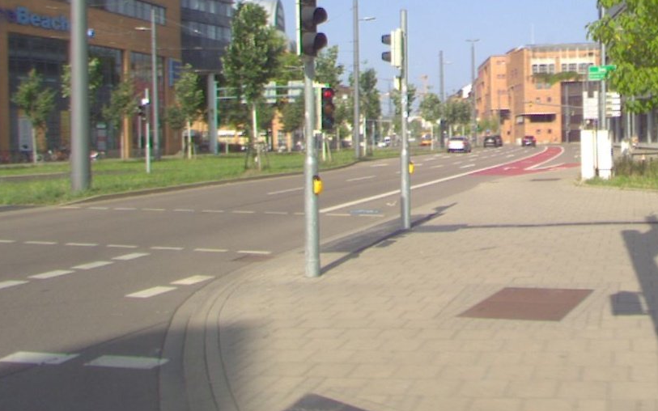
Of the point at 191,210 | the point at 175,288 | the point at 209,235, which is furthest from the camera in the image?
the point at 191,210

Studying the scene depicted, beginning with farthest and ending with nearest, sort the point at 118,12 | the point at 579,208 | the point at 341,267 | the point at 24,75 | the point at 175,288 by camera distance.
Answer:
1. the point at 118,12
2. the point at 24,75
3. the point at 579,208
4. the point at 341,267
5. the point at 175,288

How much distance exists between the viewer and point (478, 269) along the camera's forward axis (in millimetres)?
8630

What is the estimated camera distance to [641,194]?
52.3 feet

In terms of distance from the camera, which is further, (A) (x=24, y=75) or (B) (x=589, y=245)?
(A) (x=24, y=75)

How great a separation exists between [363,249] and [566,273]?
352 centimetres

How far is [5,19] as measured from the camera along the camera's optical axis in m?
70.5

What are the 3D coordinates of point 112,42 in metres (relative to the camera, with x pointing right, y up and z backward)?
(-20.43, 15.33, -81.84)

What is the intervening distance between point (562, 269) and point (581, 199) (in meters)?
8.24

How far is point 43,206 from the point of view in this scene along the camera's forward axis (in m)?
18.5

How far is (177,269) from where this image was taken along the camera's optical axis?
32.8 ft

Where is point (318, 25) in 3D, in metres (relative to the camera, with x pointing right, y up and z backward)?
(-0.10, 1.89, -8.74)

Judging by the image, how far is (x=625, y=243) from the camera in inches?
374

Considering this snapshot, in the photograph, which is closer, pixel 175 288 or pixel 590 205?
pixel 175 288

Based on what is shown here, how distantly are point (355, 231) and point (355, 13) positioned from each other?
3856 centimetres

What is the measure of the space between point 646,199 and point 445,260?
7.35 m

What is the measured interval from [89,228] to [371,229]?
15.2 ft

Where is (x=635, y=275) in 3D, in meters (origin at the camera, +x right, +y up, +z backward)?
(3.05, -0.69, -7.59)

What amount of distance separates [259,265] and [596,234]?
4.46m

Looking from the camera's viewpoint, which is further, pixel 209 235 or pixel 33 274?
pixel 209 235

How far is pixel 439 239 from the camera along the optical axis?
1146 cm

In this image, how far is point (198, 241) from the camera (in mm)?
12534

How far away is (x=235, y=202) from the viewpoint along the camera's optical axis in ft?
61.7
